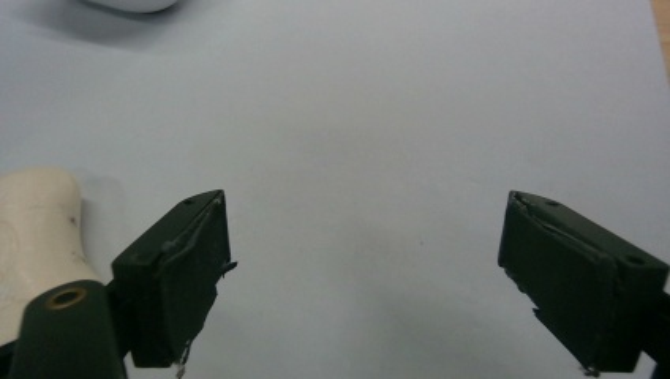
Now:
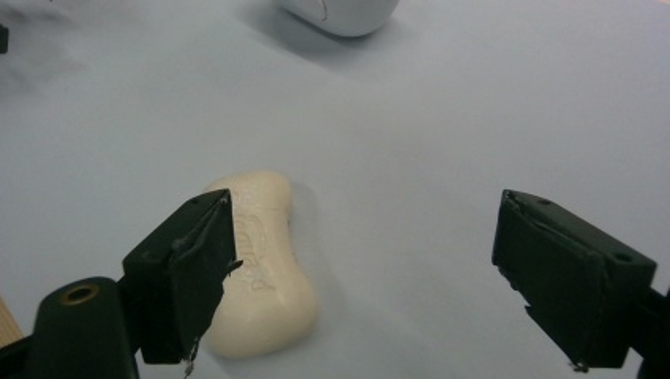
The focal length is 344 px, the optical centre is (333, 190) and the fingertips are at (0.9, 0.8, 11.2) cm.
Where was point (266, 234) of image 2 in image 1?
[19, 237]
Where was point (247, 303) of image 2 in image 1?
out of view
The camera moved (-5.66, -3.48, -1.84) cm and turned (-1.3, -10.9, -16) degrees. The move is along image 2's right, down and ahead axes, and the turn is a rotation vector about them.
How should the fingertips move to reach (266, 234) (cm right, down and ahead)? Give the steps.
Match in image 1: (19, 237)
Lens distortion: small
Corrected for the turn = (19, 237) rotated by (1.3, 10.9, 16) degrees = (122, 155)
Parallax in x = 122 - 266 = -144 px
Pixels from centre = 122 - 333 = -211 px
Depth = (focal length × move right - pixels from centre × move ahead) / parallax = (344 × (-5.66) - (-211) × (-1.84)) / (-144) = (-1947.04 - 388.24) / (-144) = -2335.28 / (-144) = 16.2 cm
Right of the camera = (x - centre x) × depth / focal length = (266 - 333) × 16.2 / 344 = -3.2 cm
Down from the camera = (y - centre y) × depth / focal length = (234 - 190) × 16.2 / 344 = 2.1 cm
Offset = (right, down, depth) - fingertips = (-3.2, 2.1, 16.2) - (0.9, 0.8, 11.2) = (-4.1, 1.3, 5.0) cm
Is that point where the fingertips would close? no
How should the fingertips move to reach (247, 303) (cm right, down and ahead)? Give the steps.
Match in image 1: out of view, so can't triangulate
Depth by eye ≈ 14.3 cm
Right of the camera = (x - centre x) × depth / focal length = (247 - 333) × 14.3 / 344 = -3.6 cm
Down from the camera = (y - centre y) × depth / focal length = (303 - 190) × 14.3 / 344 = 4.7 cm
Offset = (right, down, depth) - fingertips = (-3.6, 4.7, 14.3) - (0.9, 0.8, 11.2) = (-4.5, 3.9, 3.1) cm
Is that point where the fingertips would close? no
